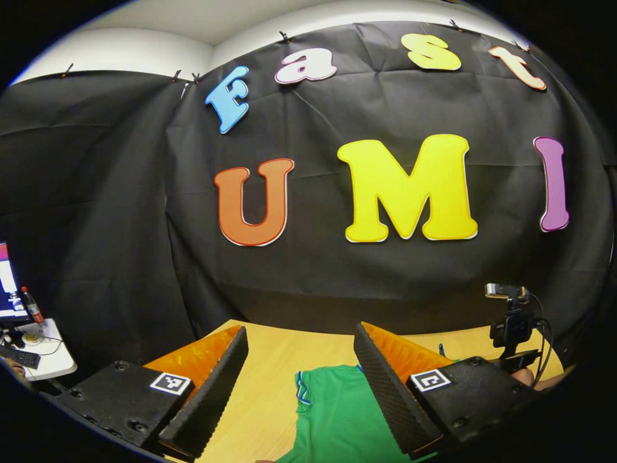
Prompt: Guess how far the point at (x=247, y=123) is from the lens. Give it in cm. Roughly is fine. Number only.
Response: 61

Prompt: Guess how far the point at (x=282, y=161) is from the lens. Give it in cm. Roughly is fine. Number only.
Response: 56

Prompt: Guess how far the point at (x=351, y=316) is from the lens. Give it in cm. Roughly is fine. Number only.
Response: 54

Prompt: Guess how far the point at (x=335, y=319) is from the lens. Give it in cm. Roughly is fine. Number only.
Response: 56

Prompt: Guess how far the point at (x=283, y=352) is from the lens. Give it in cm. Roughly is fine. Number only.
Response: 50

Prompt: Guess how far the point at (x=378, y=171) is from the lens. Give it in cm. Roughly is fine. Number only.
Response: 47

